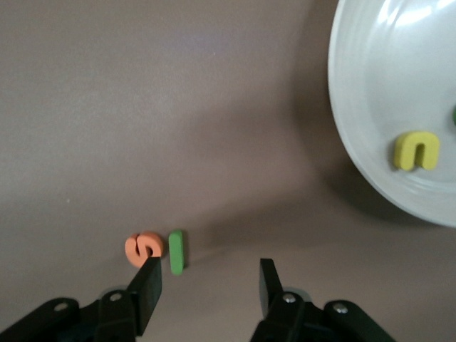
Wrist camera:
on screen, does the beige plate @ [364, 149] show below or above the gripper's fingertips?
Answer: above
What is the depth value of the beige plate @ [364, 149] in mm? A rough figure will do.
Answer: 166 millimeters
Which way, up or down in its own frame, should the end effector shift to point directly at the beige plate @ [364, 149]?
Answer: up
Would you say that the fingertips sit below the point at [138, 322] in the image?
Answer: no
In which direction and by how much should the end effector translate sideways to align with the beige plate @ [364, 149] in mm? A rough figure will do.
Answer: right 92 millimeters
